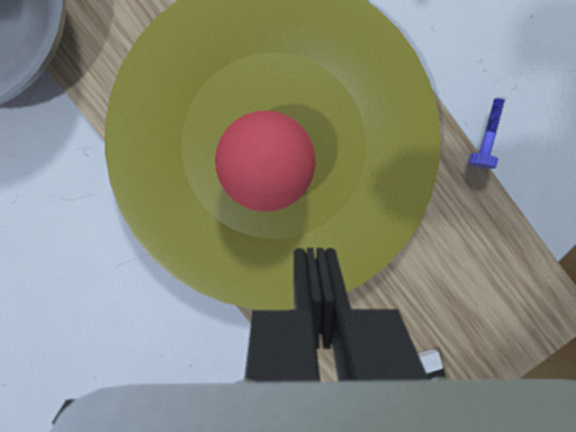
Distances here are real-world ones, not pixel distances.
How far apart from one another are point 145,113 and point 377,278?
20.8cm

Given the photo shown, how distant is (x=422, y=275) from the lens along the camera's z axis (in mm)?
297

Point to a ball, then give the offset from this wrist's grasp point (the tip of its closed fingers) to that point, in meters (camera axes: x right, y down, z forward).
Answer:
[264, 161], offset (-0.022, -0.049, 0.088)

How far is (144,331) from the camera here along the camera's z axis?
0.977 ft

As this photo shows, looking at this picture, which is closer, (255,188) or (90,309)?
(255,188)

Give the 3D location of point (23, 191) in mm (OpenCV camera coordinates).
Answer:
(-197, -18, 289)

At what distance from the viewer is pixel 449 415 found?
5.8cm

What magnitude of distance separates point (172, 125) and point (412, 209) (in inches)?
7.19

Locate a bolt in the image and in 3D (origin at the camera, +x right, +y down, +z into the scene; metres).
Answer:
(488, 138), at (0.144, -0.055, 0.278)

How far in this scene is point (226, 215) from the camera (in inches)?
11.29

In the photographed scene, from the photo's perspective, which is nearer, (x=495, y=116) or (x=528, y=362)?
(x=495, y=116)

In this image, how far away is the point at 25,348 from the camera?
29.7 cm

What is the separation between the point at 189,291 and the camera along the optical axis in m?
0.296

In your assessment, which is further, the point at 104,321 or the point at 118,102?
the point at 104,321

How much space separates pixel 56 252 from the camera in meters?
0.292

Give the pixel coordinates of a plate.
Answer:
(295, 75)

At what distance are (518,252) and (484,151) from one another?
0.084 meters

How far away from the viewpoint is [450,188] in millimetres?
293

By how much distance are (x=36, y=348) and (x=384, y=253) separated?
0.273 m

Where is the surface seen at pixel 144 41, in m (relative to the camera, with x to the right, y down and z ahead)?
(-0.098, -0.120, 0.266)
